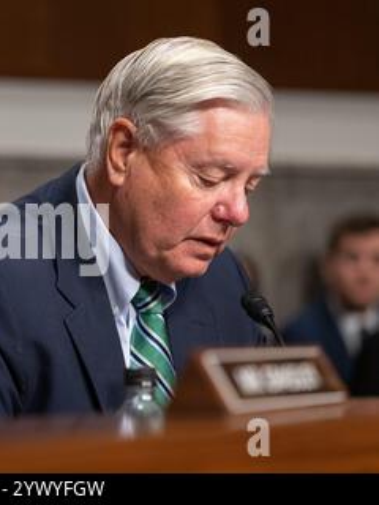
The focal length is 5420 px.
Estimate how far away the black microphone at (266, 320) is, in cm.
515.7
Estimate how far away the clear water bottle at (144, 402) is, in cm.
497.4
